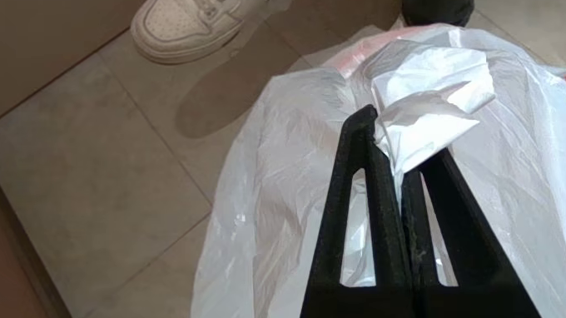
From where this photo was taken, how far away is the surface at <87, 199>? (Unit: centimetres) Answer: 88
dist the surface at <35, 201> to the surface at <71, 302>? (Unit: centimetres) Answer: 18
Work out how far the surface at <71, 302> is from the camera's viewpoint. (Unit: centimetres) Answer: 82
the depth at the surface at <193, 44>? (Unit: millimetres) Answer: 676
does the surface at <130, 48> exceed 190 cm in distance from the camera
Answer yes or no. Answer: No.
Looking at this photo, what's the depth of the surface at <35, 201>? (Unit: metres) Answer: 0.89
